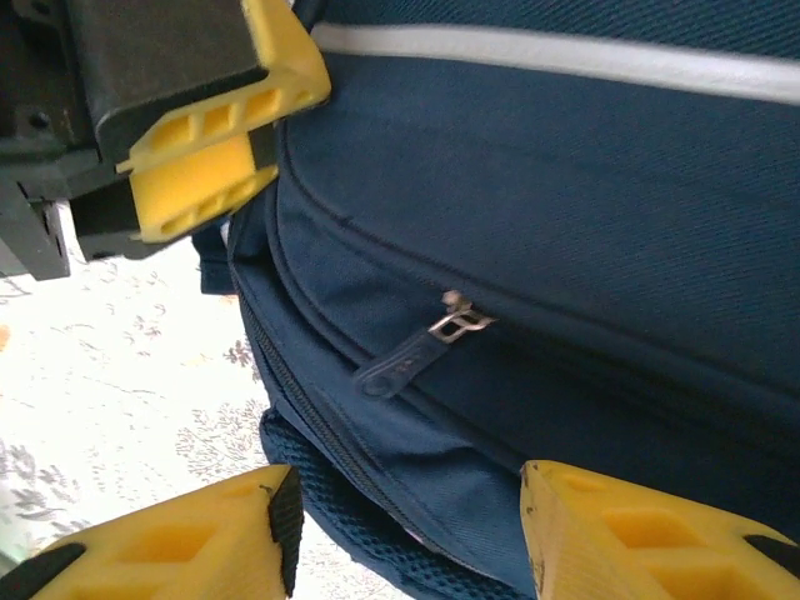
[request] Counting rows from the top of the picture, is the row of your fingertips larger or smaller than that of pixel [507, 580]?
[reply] The row number is smaller for the fingertips.
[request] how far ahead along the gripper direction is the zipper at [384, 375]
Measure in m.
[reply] 0.05 m more.
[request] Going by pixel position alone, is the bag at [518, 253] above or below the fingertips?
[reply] The bag at [518, 253] appears above the fingertips in the image.
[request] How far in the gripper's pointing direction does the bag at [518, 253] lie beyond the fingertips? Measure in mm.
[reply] The bag at [518, 253]: 40 mm.
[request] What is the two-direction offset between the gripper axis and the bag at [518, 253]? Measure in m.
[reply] Move 0.03 m right and 0.03 m up.
